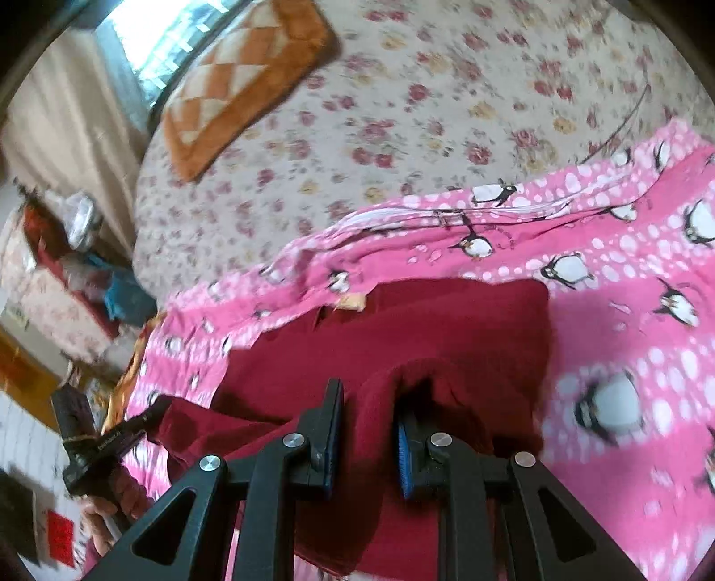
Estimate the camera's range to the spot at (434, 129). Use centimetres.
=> 26.0 cm
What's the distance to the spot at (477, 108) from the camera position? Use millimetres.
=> 227 mm
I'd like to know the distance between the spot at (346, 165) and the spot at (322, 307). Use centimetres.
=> 19.4 cm
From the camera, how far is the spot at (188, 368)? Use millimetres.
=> 532 mm
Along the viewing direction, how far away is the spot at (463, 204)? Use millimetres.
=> 255 mm
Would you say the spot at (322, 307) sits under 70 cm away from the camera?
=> yes
